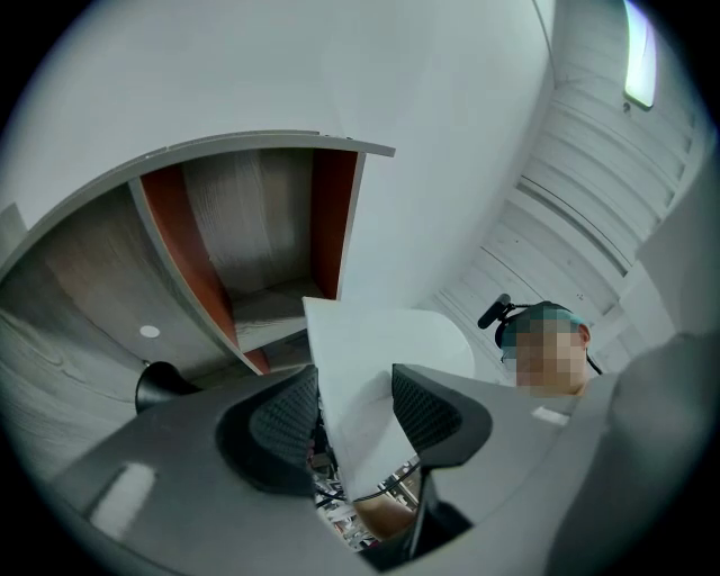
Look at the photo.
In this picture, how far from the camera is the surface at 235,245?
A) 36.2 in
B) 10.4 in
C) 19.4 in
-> B
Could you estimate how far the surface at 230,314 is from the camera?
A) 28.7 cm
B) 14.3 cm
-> A
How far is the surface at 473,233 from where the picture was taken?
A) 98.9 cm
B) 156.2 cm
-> A
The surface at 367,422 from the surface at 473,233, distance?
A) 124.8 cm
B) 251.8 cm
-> A
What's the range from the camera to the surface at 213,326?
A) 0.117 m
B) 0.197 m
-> B
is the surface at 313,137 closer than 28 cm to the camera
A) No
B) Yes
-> B
